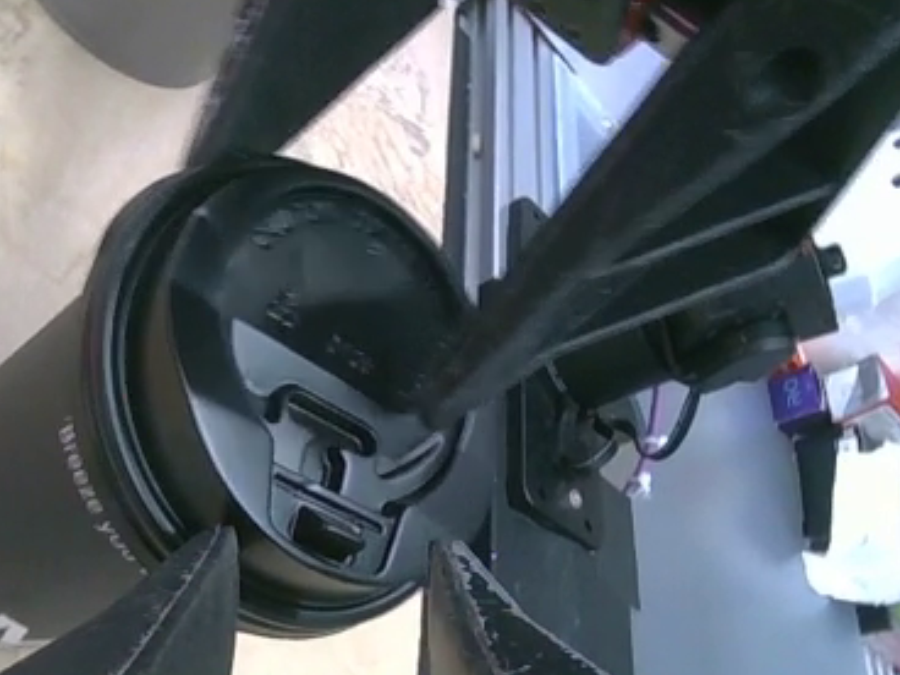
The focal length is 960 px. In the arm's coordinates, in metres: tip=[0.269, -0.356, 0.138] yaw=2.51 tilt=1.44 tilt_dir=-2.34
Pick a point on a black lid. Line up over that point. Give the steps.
Black lid: at (304, 302)
Spot straight below the gripper: (304, 568)
Gap right in the picture ≈ -0.005 m
Gap up in the picture ≈ 0.049 m
Picture right, in the arm's axes = (cos(yaw), sin(yaw)) = (cos(2.51), sin(2.51)) = (-0.807, 0.590)
Picture up, in the arm's axes = (-sin(yaw), cos(yaw)) = (-0.590, -0.807)
Move = gap right · picture right + gap up · picture up = -0.005 · (-0.807, 0.590) + 0.049 · (-0.590, -0.807) = (-0.025, -0.042) m
Target = tip + move = (0.269, -0.356) + (-0.025, -0.042) = (0.244, -0.398) m
Length of the move = √((-0.025)² + (-0.042)²) = 0.049 m
Already lined up (within 0.02 m)? 0.049 ≥ 0.02, so no
